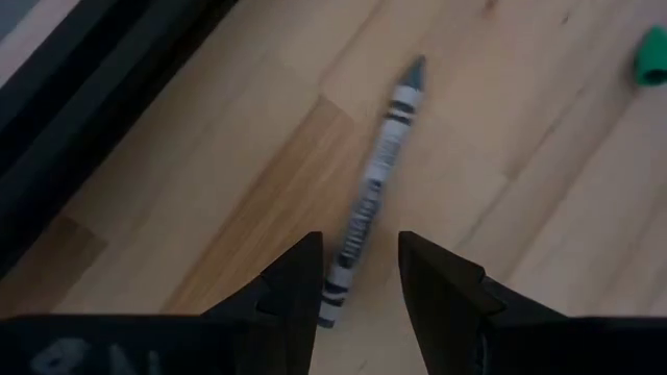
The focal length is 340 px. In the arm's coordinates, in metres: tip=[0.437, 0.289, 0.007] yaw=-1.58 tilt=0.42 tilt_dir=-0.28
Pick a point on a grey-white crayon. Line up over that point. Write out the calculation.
Grey-white crayon: pixel (376, 179)
Where the gripper would land: (367, 249)
Offset right in the picture ≈ 0.002 m
Offset up in the picture ≈ 0.022 m
Picture right, in the arm's axes = (cos(yaw), sin(yaw)) = (cos(-1.58), sin(-1.58)) = (-0.009, -1.000)
Picture up, in the arm's axes = (-sin(yaw), cos(yaw)) = (1.000, -0.009)
Move = offset right · picture right + offset up · picture up = 0.002 · (-0.009, -1.000) + 0.022 · (1.000, -0.009) = (0.022, -0.002) m
Target = tip + move = (0.437, 0.289) + (0.022, -0.002) = (0.459, 0.287) m
Distance to move = √(0.022² + (-0.002)²) = 0.022 m
Already lined up (within 0.02 m)? 0.022 ≥ 0.02, so no
